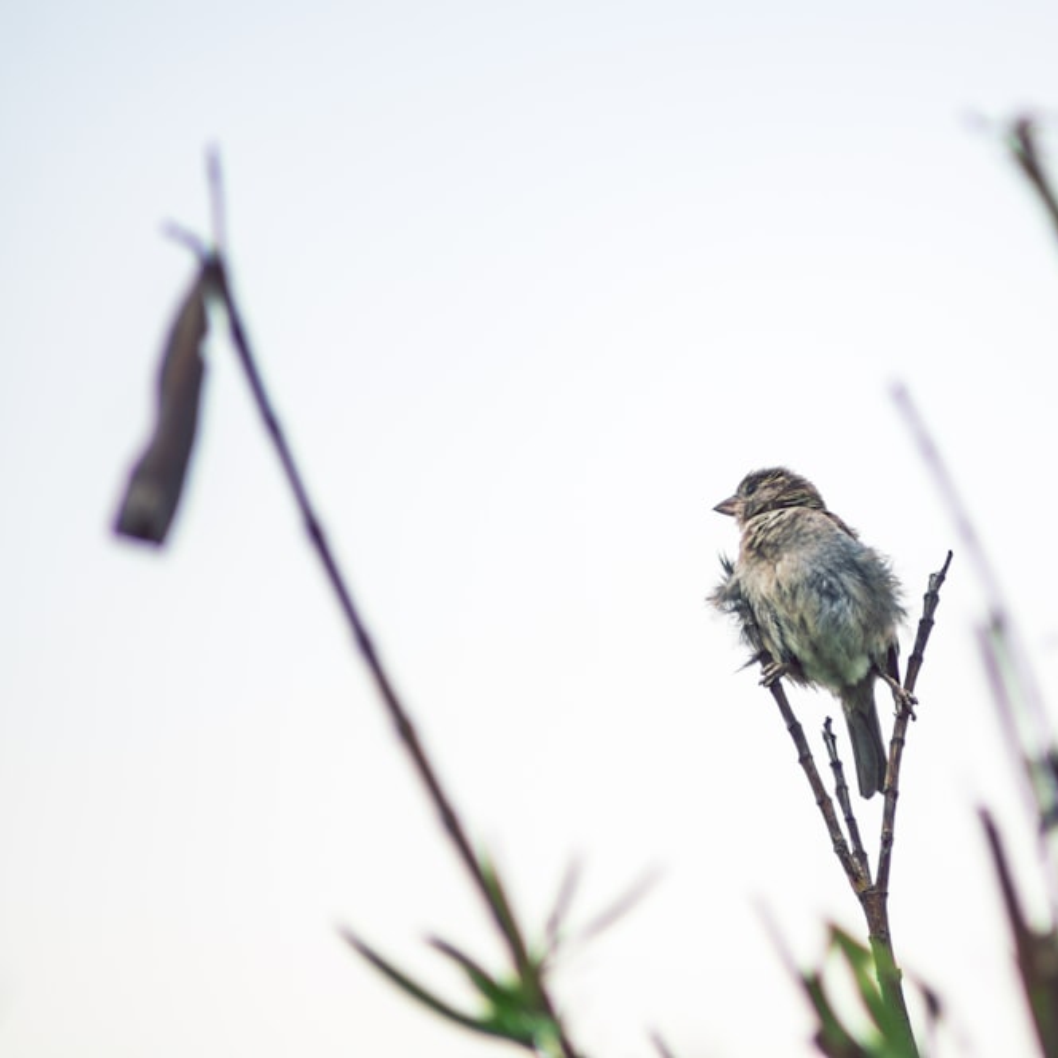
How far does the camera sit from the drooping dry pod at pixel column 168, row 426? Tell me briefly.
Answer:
Maybe 32.8 inches.
